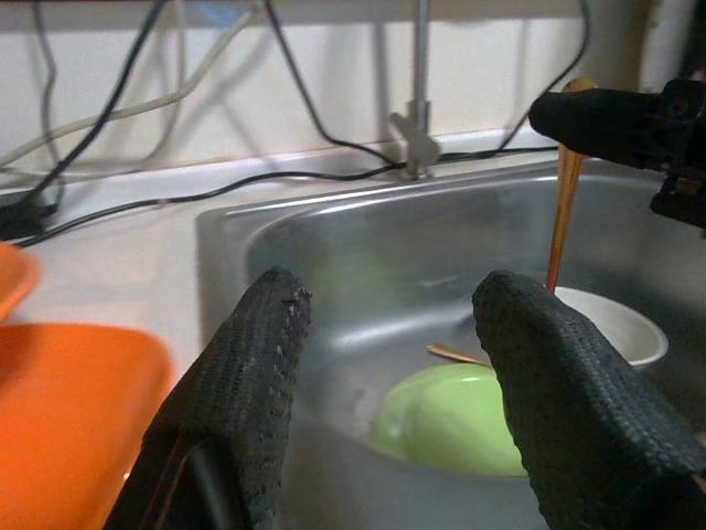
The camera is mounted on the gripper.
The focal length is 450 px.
Question: Depth reading at the stick-like utensil at (458, 353)?
Answer: 20.6 in

Question: Work out how far the point at (194, 167) is from the camera's viewpoint.
Answer: 20.5 in

Question: Estimate the camera's range to the point at (188, 284).
Answer: 13.0 in

Question: Depth of the point at (698, 69) from the viewer?
Answer: 20.2 in

Question: Let me know the depth of the faucet at (416, 116).
Answer: 20.5 in

Question: Estimate depth: the point at (686, 304).
Answer: 18.9 in

